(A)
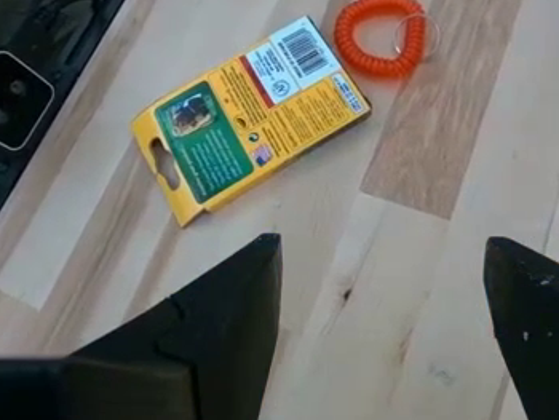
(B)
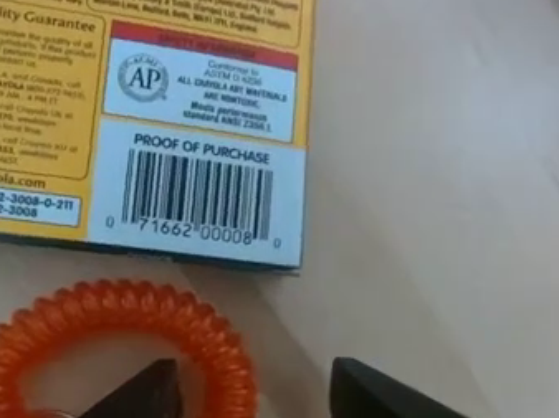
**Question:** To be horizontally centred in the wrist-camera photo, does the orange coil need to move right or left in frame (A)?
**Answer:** Left.

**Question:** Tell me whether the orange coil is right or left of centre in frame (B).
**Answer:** Left.

